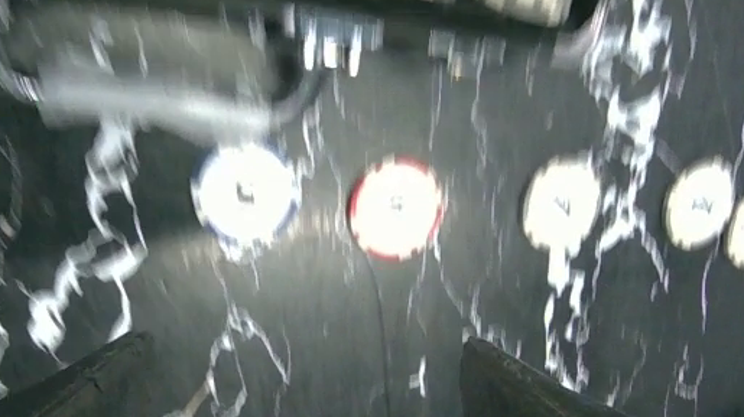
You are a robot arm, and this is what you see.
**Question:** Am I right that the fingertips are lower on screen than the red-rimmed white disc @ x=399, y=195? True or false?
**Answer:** True.

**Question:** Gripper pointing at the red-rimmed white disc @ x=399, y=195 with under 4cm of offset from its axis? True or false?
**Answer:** False.

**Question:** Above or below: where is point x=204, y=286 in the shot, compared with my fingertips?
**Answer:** Above.

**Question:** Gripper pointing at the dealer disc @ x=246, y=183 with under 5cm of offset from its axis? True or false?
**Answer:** True.

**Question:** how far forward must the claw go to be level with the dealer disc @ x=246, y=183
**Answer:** 0.092m.

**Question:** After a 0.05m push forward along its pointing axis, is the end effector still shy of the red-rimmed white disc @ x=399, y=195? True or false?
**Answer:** True.

